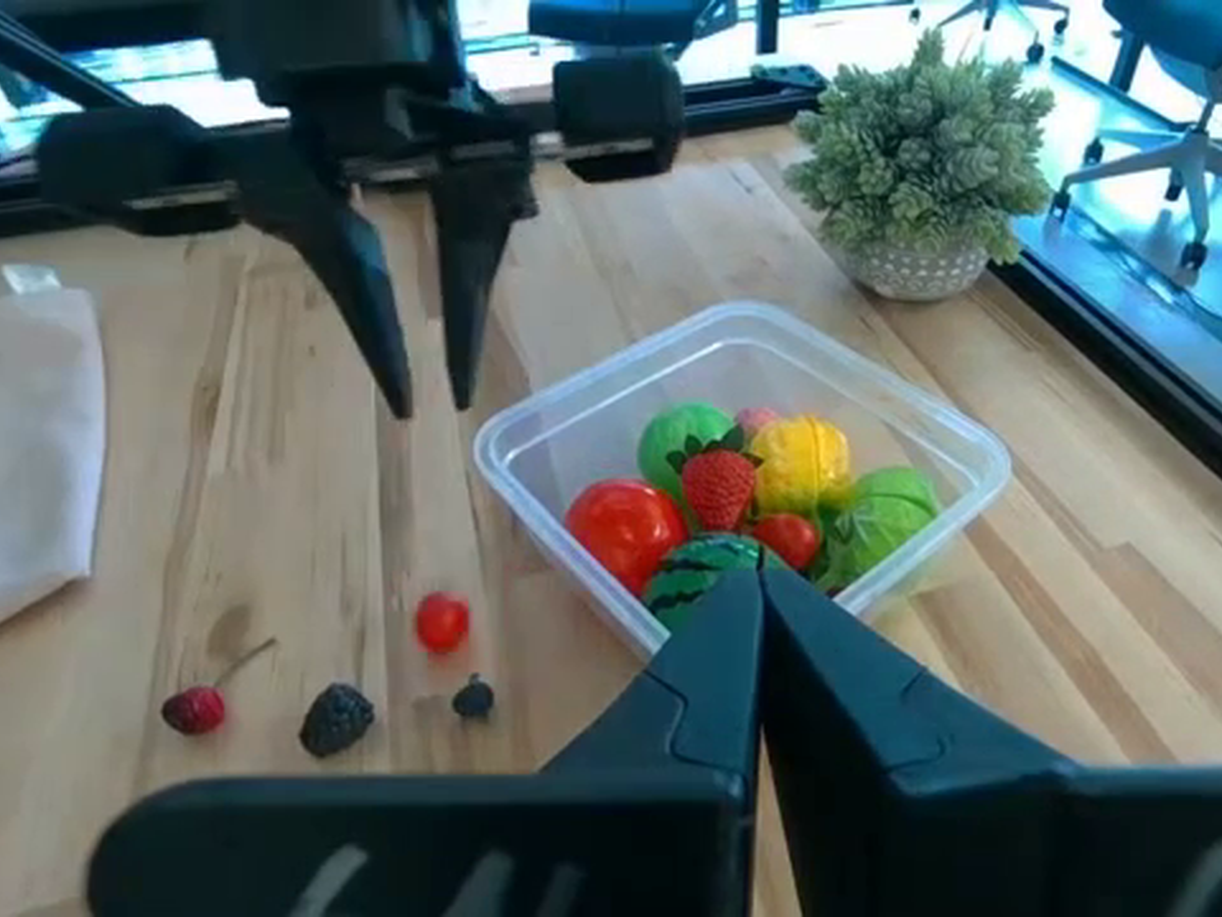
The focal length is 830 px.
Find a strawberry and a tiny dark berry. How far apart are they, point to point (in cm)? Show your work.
Strawberry: pixel (714, 469), depth: about 36.0 cm
Tiny dark berry: pixel (477, 699), depth: about 32.5 cm
Offset across the image: about 13.0 cm
Depth offset = 36.0 - 32.5 = 3.5 cm
Total distance = sqrt(offset across the image^2 + depth offset^2) = sqrt(13.0^2 + 3.5^2) = 13.5 cm
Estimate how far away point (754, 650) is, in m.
0.079
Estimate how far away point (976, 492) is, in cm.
31.5
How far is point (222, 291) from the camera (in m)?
0.567
